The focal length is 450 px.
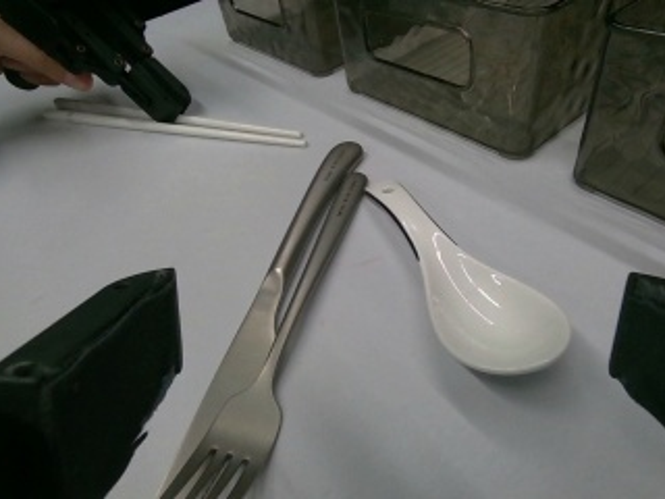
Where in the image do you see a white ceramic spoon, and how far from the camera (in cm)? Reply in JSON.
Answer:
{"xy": [491, 312], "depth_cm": 16.9}

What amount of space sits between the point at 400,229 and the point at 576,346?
3.60 inches

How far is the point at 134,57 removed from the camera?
322 millimetres

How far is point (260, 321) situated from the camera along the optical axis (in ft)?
0.629

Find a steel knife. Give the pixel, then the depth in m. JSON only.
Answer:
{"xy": [294, 240], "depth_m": 0.220}

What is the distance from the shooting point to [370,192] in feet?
0.747

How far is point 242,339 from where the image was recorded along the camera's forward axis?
187 millimetres

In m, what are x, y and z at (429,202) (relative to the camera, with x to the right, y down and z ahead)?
(0.049, -0.024, 0.226)

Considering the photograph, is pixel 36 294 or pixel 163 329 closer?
pixel 163 329

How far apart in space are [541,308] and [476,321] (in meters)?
0.024

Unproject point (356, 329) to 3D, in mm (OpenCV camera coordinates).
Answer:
(10, 32, 182)

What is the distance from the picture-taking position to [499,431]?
143 mm

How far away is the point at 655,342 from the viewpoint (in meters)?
0.074

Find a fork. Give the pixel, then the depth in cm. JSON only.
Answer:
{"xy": [252, 416], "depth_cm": 16.3}

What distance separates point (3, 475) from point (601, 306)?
18.0cm

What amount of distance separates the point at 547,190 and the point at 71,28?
1.022 feet

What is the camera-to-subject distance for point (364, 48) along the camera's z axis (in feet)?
0.930

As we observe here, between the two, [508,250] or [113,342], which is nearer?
[113,342]

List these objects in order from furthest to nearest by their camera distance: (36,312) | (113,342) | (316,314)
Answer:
(36,312)
(316,314)
(113,342)

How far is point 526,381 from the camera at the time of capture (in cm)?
15.3
